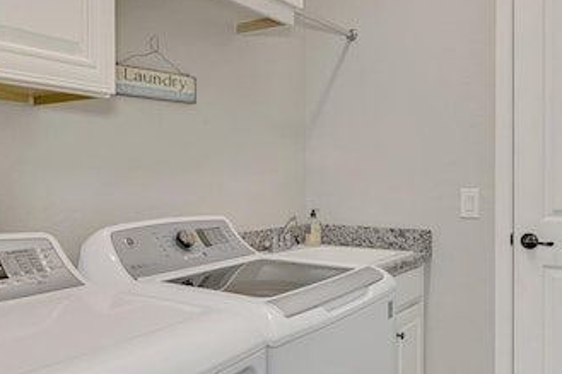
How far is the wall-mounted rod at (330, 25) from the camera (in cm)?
255.3
